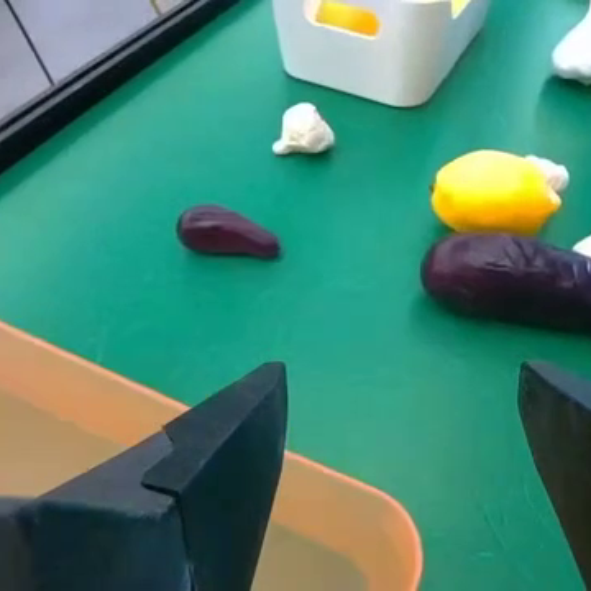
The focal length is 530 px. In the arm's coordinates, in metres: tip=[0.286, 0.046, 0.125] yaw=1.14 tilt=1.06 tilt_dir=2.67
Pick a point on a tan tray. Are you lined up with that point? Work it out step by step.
Tan tray: at (7, 412)
Going straight down, the gripper lands at: (371, 524)
Offset right in the image ≈ -0.165 m
Offset up in the image ≈ 0.065 m
Image right, in the arm's axes = (cos(yaw), sin(yaw)) = (cos(1.14), sin(1.14)) = (0.418, 0.909)
Image up, in the arm's axes = (-sin(yaw), cos(yaw)) = (-0.909, 0.418)
Move = offset right × image right + offset up × image up = -0.165 × (0.418, 0.909) + 0.065 × (-0.909, 0.418) = (-0.128, -0.123) m
Goal = tip + move = (0.286, 0.046) + (-0.128, -0.123) = (0.158, -0.077) m
Length of the move = √((-0.128)² + (-0.123)²) = 0.178 m
Lined up (within 0.02 m)? 0.178 ≥ 0.02, so no
